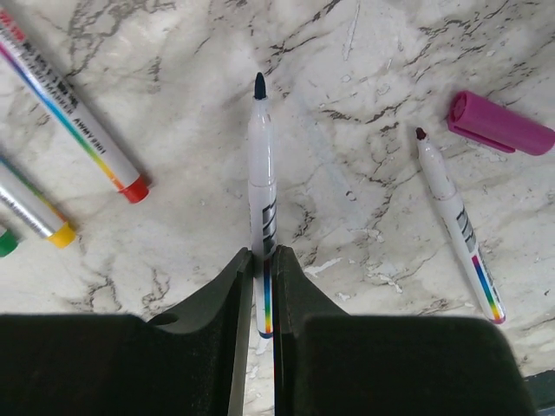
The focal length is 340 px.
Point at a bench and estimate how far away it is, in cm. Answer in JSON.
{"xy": [173, 69], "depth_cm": 11.2}
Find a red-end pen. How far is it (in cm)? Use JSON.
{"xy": [74, 108], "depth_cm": 11.0}
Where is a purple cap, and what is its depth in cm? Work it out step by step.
Position in the image: (499, 126)
Opposite edges: (492, 147), (508, 110)
Apparent size = √((508 - 492)² + (147 - 110)²) = 40 px
Actual size ≈ 1.5 cm
Distance = focal length × actual size / apparent size = 340 × 1.5 / 40 = 12.8 cm
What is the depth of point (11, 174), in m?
0.124
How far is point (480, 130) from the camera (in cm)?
12.0
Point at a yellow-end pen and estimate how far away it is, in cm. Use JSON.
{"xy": [30, 208], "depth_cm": 12.9}
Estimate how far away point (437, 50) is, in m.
0.112
